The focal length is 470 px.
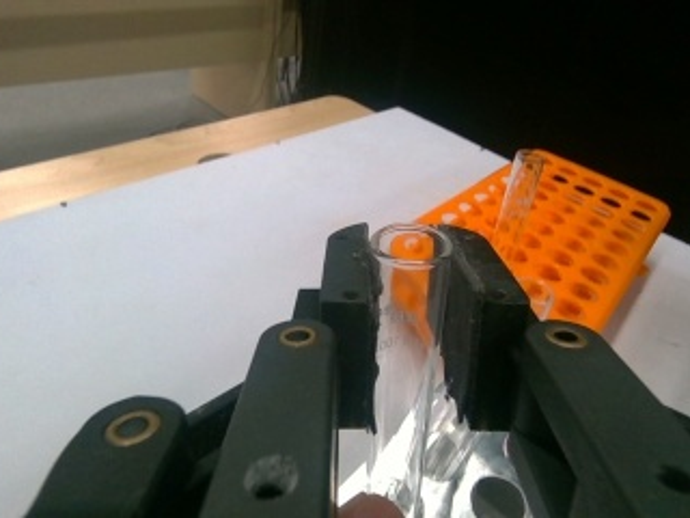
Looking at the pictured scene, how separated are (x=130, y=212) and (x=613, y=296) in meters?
0.33

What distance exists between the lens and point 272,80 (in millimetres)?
1739

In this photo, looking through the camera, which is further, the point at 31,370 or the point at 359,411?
the point at 31,370

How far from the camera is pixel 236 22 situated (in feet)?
5.40

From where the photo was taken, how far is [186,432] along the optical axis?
6.2cm

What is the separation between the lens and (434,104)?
1.26 m

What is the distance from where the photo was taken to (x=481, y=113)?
115.7 cm

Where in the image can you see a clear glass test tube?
(406, 357)

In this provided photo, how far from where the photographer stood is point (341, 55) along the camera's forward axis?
1.38 metres

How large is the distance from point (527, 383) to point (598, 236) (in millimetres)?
285

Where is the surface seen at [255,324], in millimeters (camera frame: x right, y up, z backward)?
(-53, -39, -277)

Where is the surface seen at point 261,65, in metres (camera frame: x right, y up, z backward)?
(-0.309, 0.720, -1.748)

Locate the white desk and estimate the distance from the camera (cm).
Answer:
[115,281], 28.8 cm

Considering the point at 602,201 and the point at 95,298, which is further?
the point at 602,201

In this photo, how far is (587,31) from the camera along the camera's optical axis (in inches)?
36.36

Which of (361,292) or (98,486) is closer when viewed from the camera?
(98,486)

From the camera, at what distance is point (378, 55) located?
134.3 centimetres

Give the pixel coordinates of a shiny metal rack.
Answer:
(486, 491)

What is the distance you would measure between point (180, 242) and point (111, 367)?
0.11 m

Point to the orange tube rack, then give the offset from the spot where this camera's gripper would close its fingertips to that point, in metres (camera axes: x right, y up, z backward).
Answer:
[589, 232], offset (0.157, 0.021, -0.208)

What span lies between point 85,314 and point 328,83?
128.8 cm
